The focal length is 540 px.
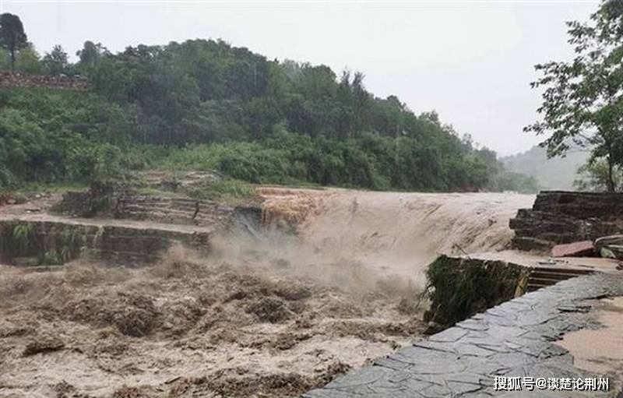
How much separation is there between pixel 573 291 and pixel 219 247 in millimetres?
10084

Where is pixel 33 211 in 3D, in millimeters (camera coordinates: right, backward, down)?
(-8343, -16109, 374)

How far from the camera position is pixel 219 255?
1361 cm

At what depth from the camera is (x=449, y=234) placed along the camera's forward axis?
11891 millimetres

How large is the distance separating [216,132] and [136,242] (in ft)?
39.8

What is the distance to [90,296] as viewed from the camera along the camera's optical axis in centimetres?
892

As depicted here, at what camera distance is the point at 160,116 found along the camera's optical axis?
81.1 ft

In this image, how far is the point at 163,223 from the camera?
49.6ft

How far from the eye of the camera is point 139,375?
5.95m

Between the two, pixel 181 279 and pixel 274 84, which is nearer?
pixel 181 279

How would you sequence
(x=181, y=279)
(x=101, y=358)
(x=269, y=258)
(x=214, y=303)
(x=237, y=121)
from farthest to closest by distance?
(x=237, y=121), (x=269, y=258), (x=181, y=279), (x=214, y=303), (x=101, y=358)

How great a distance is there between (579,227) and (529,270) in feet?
8.79

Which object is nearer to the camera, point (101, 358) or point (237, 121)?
point (101, 358)

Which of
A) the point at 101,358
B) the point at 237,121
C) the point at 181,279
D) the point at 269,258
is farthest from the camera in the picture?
the point at 237,121

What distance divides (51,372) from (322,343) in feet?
10.4

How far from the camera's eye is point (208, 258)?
528 inches

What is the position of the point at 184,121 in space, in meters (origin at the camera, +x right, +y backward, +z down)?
(-5.82, -24.48, -3.56)

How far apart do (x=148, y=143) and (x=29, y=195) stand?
7065mm

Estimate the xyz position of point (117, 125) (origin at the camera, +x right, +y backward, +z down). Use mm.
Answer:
(-8331, -22984, -3172)

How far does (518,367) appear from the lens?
2.92 meters

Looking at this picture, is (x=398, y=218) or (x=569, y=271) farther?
(x=398, y=218)

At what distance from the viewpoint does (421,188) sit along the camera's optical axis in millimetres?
26516

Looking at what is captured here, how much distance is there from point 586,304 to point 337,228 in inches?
421
